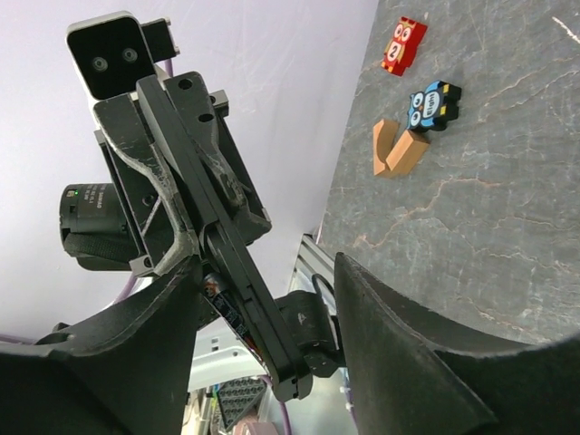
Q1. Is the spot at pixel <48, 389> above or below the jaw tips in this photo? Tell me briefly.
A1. In the photo, the spot at pixel <48, 389> is below the jaw tips.

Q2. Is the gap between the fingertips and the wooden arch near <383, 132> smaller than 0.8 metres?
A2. Yep.

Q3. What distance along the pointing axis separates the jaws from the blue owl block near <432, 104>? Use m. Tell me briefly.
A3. 0.303 metres from the fingertips.

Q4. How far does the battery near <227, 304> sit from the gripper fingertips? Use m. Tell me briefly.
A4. That's about 0.024 metres.

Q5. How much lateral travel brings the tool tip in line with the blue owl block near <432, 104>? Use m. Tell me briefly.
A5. Estimate: 0.187 metres to the right.

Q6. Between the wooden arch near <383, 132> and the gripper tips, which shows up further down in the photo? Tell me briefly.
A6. The gripper tips are further down in the photo.

